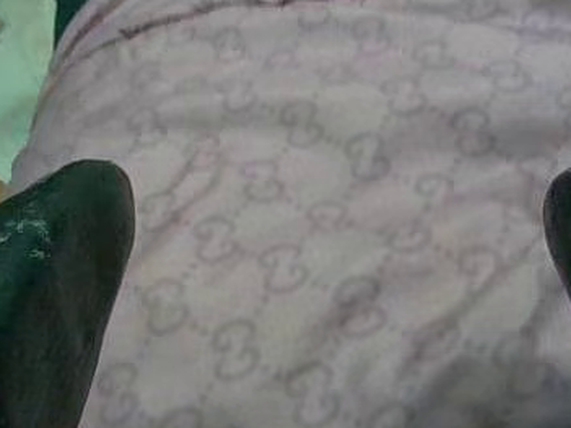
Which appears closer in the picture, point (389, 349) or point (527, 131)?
point (389, 349)

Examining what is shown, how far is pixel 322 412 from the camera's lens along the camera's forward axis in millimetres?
156

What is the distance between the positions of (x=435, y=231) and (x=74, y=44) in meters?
0.187

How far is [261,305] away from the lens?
17.4 centimetres

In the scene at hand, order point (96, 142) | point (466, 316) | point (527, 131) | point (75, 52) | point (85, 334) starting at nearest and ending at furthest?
point (85, 334) < point (466, 316) < point (527, 131) < point (96, 142) < point (75, 52)

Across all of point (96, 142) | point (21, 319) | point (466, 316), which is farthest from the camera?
point (96, 142)

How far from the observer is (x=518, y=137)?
0.192 metres

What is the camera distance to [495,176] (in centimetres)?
18.5

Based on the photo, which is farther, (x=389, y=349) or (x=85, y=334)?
(x=389, y=349)

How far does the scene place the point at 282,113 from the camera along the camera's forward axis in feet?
0.694

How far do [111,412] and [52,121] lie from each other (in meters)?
0.124

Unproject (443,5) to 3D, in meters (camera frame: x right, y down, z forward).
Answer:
(0.058, -0.077, 0.236)

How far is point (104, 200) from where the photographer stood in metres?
0.093

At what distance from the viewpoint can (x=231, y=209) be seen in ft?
0.634

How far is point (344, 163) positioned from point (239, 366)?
6.6cm

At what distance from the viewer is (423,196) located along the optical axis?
7.27 inches

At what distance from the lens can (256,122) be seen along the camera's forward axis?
21.1 cm

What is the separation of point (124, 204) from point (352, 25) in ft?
0.497

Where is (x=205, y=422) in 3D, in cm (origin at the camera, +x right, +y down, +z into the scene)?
(-1.9, 4.9, 16.2)

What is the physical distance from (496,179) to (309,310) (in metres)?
0.064

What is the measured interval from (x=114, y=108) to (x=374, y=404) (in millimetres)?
140

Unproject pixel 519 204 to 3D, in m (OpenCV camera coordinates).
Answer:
(0.063, -0.003, 0.176)
